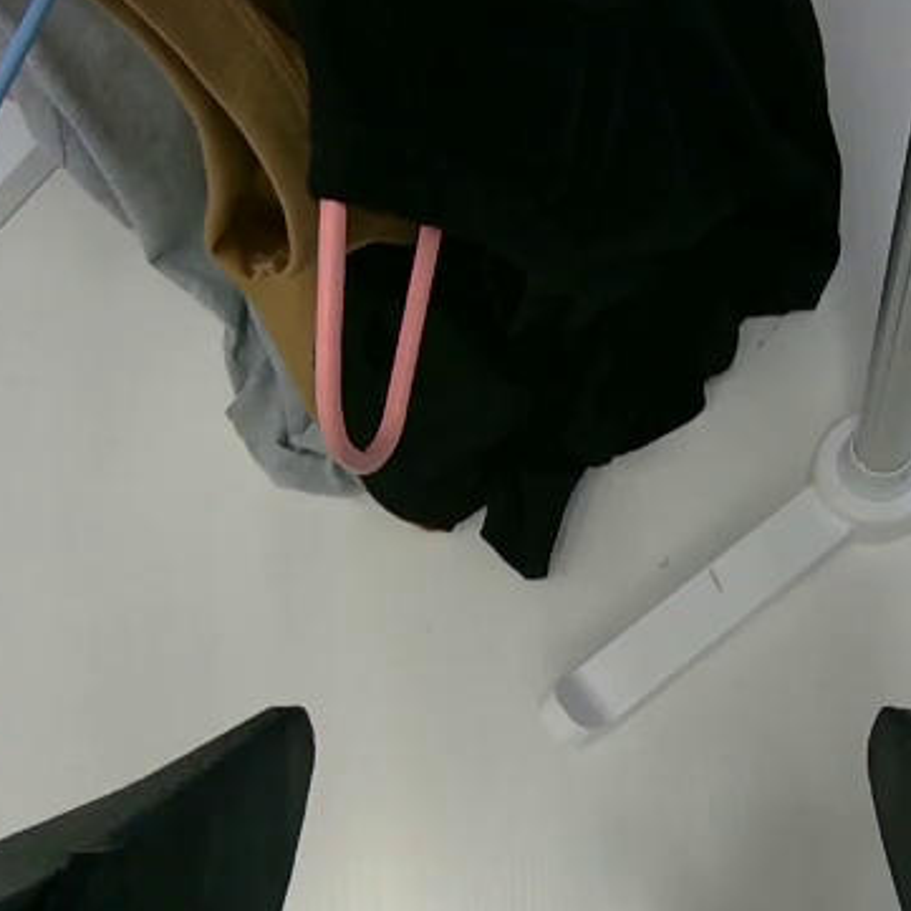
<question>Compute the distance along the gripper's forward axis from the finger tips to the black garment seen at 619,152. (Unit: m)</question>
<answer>0.236 metres.</answer>
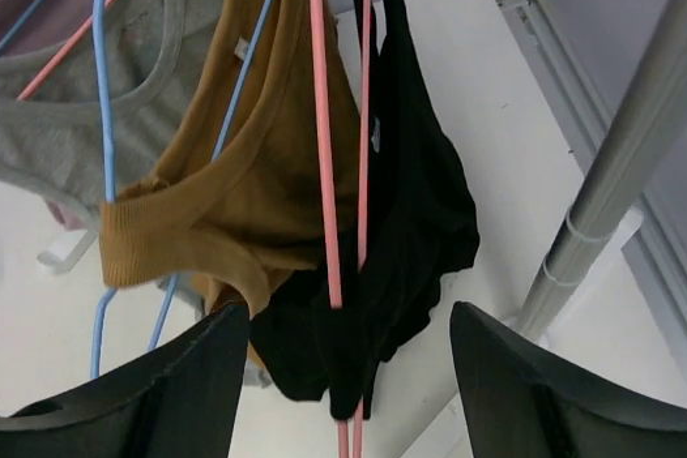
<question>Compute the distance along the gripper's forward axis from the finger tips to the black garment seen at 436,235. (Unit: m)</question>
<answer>0.210 metres.</answer>
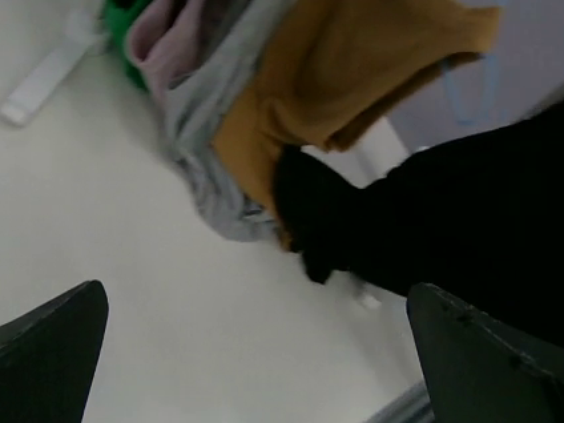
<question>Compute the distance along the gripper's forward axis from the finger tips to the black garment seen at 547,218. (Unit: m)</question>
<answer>0.198 metres.</answer>
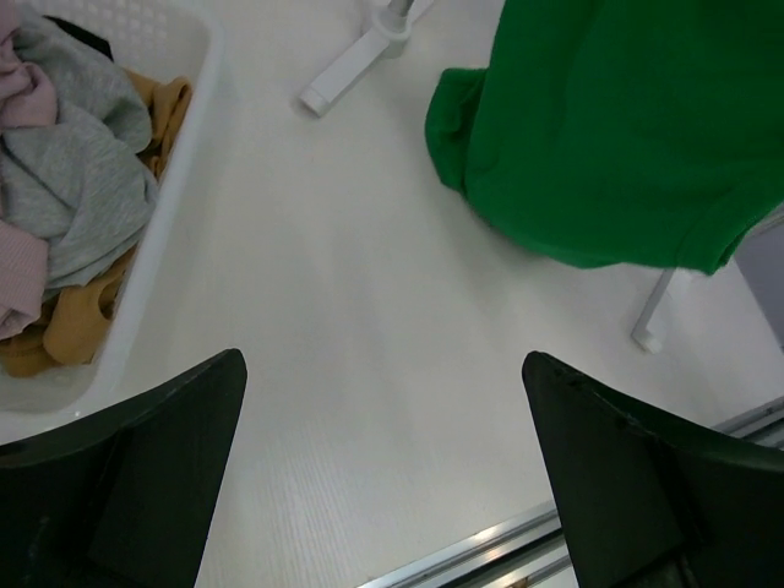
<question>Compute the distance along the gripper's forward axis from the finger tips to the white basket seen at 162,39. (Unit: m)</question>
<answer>0.338 metres.</answer>
